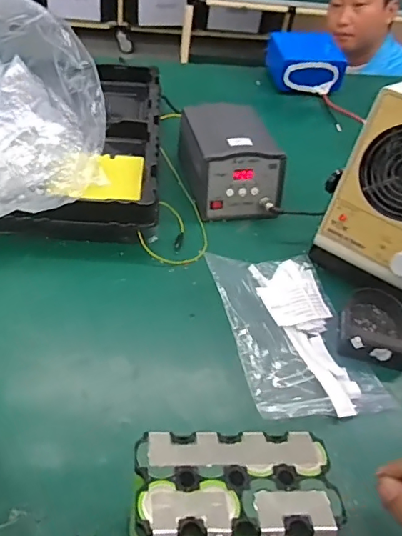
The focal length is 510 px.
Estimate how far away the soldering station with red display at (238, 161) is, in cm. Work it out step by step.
Edges: (230, 103), (230, 220)
True size ≈ 18.9 cm
Apparent size = 220 - 103 = 117 px
Distance = focal length * true size / apparent size = 510 * 18.9 / 117 = 82.4 cm
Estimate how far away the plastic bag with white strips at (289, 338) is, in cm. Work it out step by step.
Edges: (205, 257), (394, 406)
True size ≈ 29.2 cm
Apparent size = sqrt((394 - 205)^2 + (406 - 257)^2) = 241 px
Distance = focal length * true size / apparent size = 510 * 29.2 / 241 = 61.8 cm
